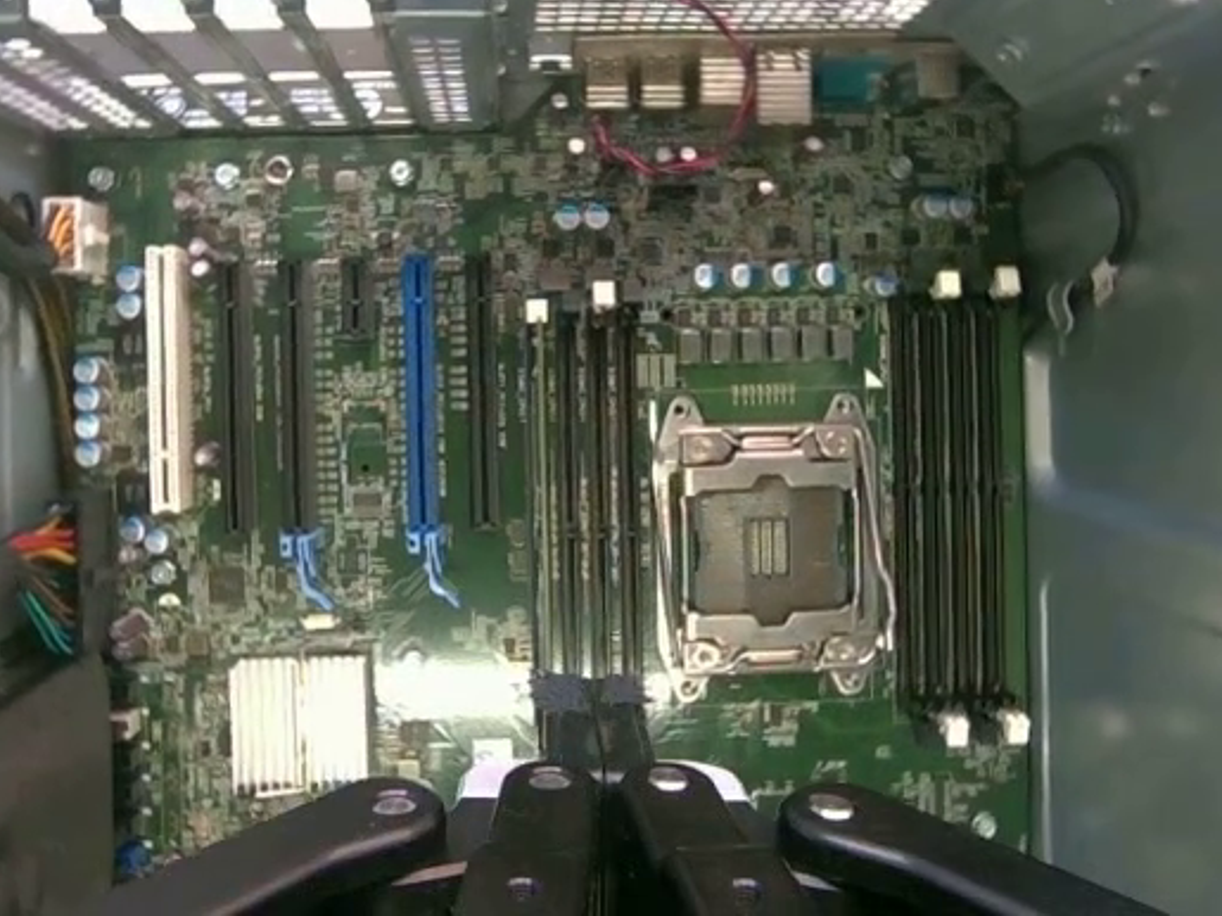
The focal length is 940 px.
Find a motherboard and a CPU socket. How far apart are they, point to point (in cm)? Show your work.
Motherboard: pixel (456, 418), depth ~ 31.8 cm
CPU socket: pixel (772, 582), depth ~ 31.8 cm
Gap across the image ~ 12.1 cm
Depth gap = 31.8 - 31.8 = 0.0 cm
Total distance = sqrt(gap across the image**2 + depth gap**2) = sqrt(12.1**2 + 0.0**2) = 12.1 cm
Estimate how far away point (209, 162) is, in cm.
31.6
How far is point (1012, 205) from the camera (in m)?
0.33
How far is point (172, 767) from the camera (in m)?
0.31
